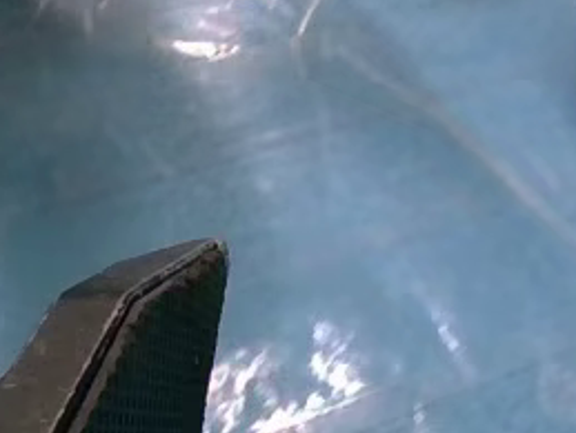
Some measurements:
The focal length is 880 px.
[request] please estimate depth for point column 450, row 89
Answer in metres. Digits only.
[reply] 0.217
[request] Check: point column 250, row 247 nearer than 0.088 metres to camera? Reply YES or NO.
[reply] NO
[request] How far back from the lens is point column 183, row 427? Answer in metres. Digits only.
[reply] 0.090
